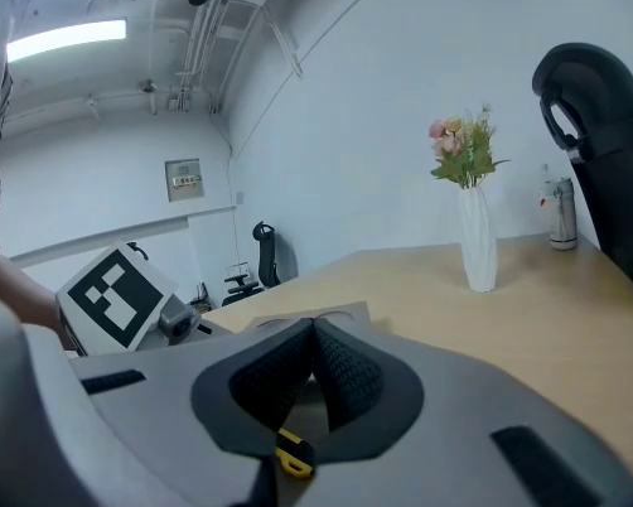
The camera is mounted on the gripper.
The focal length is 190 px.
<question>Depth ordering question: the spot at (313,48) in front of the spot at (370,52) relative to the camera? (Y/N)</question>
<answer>N</answer>
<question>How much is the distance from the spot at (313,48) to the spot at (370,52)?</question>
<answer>around 1.7 ft</answer>
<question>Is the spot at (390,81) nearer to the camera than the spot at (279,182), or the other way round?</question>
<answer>the spot at (390,81)</answer>
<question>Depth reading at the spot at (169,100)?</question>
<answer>around 5.4 ft</answer>
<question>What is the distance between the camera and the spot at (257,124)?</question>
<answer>around 5.3 ft</answer>
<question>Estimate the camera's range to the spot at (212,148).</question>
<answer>around 7.4 ft</answer>
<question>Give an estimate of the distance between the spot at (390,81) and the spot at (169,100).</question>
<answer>around 9.2 ft</answer>
